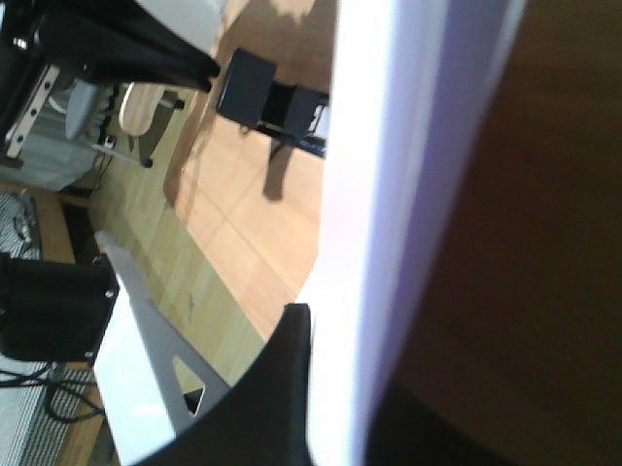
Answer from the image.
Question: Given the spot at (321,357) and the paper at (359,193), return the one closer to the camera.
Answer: the paper at (359,193)

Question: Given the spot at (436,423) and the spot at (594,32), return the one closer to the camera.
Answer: the spot at (436,423)

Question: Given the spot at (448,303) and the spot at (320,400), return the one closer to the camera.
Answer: the spot at (320,400)

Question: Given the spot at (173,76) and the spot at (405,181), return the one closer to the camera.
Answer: the spot at (405,181)

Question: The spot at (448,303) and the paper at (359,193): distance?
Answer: 15.4 cm

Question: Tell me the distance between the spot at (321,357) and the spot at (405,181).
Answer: 4.1 cm

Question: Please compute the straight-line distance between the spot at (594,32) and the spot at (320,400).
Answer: 17.0 cm

